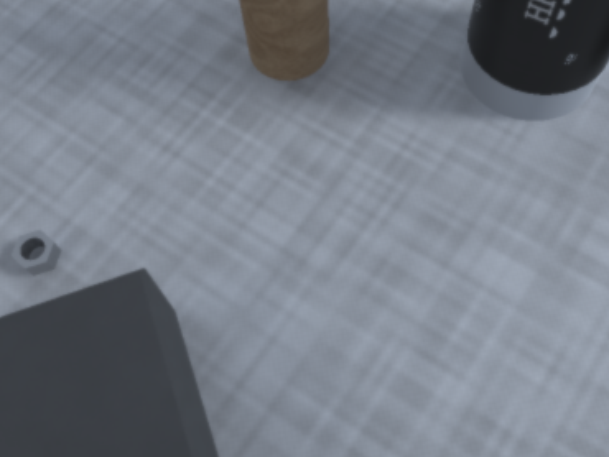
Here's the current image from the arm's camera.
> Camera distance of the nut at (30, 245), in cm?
Close to 22.5cm.
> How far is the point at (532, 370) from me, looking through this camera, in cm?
Close to 19.9cm.
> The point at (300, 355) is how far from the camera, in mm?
206mm from the camera.
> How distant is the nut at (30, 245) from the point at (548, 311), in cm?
It comes to 17.5cm.
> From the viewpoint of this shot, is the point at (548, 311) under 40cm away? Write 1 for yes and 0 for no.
1
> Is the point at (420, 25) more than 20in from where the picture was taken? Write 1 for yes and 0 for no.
0
